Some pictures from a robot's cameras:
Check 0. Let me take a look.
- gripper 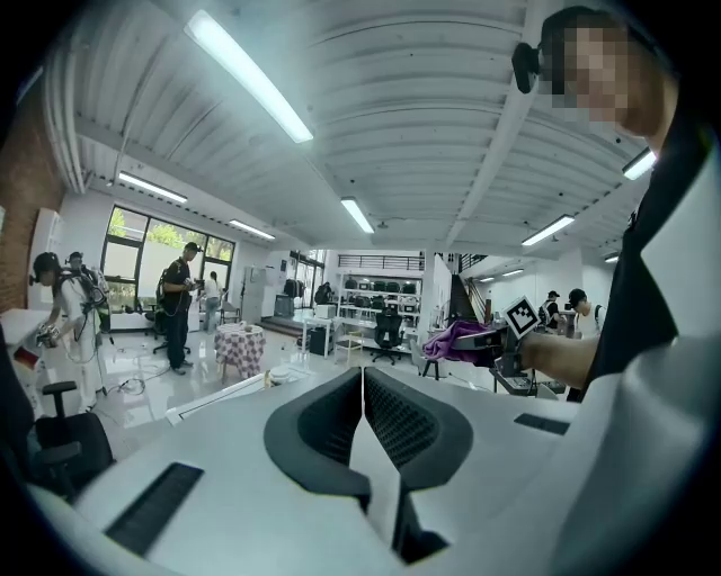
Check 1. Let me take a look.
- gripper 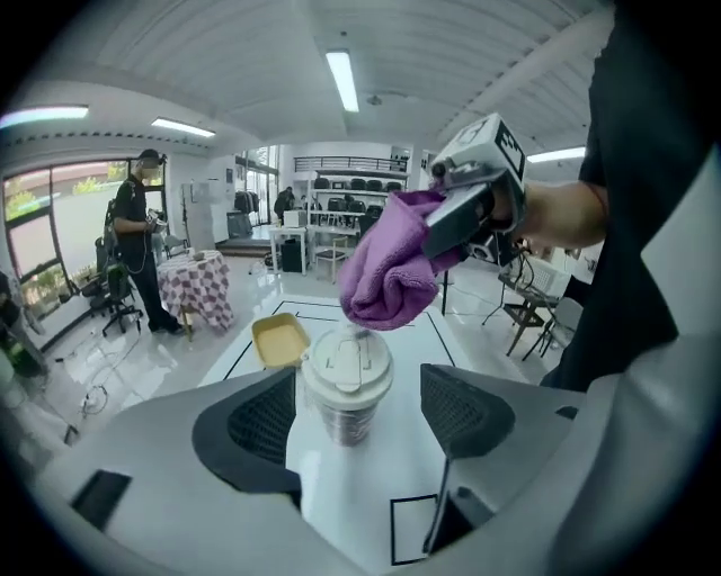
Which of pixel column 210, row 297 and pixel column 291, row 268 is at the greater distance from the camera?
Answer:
pixel column 291, row 268
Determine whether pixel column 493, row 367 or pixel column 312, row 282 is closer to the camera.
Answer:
pixel column 493, row 367
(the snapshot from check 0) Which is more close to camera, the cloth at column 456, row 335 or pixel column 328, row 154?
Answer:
cloth at column 456, row 335
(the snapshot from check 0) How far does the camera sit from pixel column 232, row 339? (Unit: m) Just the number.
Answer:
1.81
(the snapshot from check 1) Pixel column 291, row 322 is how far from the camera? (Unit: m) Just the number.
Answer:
0.48
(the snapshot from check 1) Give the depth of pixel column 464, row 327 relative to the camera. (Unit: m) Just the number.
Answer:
2.12
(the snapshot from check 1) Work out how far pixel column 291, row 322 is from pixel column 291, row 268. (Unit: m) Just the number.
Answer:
2.83
